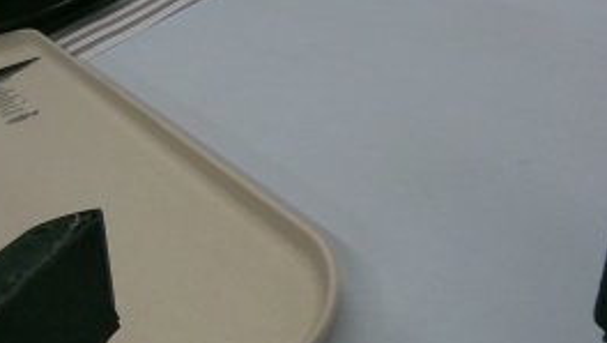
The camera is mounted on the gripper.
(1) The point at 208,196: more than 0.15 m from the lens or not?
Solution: Yes.
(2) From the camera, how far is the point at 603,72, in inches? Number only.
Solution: 9.4
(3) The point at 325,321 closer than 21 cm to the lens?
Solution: Yes.
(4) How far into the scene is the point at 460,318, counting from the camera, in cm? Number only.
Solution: 15.6
